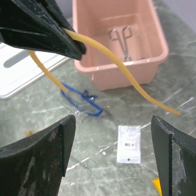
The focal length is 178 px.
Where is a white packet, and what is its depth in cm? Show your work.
Pixel: (130, 144)
Edge pixels: (128, 163), (129, 125)
Size in pixels = √((129 − 128)² + (163 − 125)²) = 38 px
Real size ≈ 9.6 cm
Distance from the camera = focal length × real size / size in pixels = 178 × 9.6 / 38 = 45.0 cm
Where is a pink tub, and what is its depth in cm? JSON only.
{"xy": [107, 79], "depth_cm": 45.0}
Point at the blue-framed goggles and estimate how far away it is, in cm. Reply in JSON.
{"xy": [82, 102], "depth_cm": 51.8}
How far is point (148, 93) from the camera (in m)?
0.516
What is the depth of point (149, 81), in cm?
51.2
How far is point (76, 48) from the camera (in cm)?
18.1
